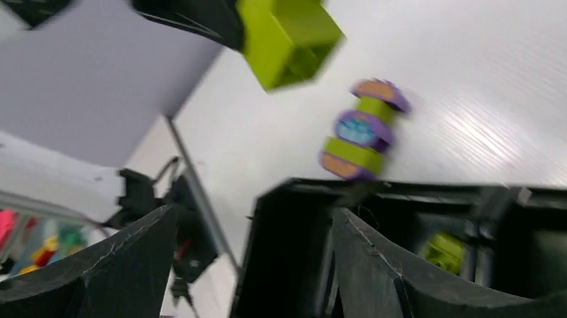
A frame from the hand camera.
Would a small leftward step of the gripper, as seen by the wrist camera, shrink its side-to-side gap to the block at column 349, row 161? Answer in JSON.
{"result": "no"}
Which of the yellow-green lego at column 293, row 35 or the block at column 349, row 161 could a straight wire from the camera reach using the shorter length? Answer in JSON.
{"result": "the yellow-green lego"}
